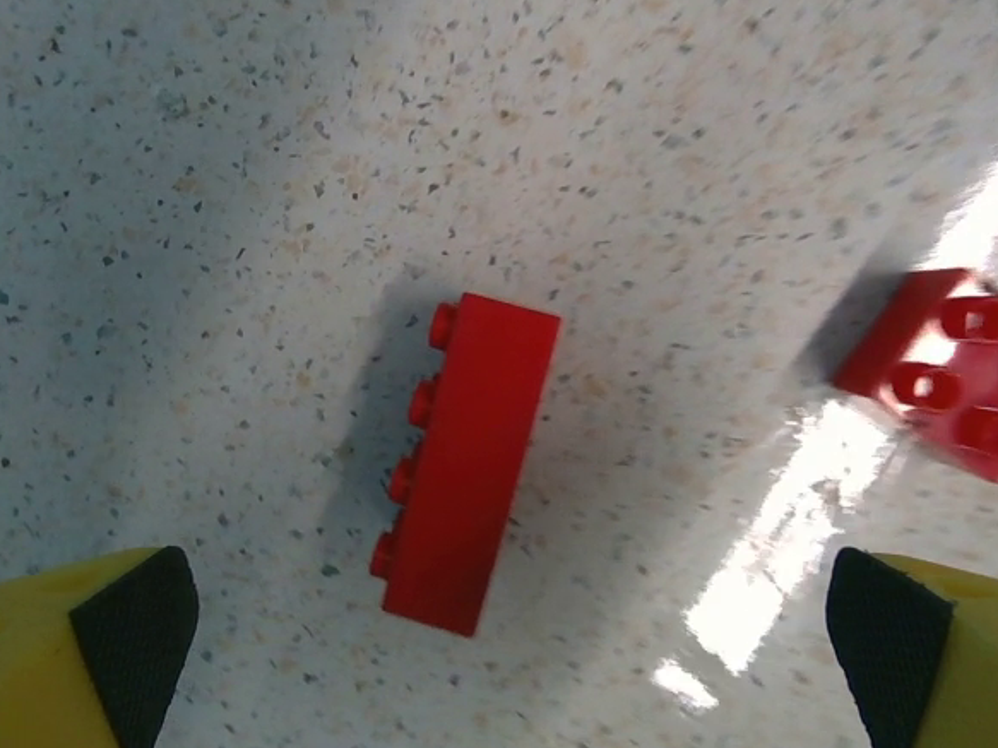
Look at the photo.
Do you disagree or agree: the gripper isn't to the right of the small square red brick seen at 956,391 in the wrist camera image. Answer: agree
If I want a cropped picture showing the small square red brick seen at 956,391 without the long red brick seen at 468,463, should I cut from the left or right side? Answer: left
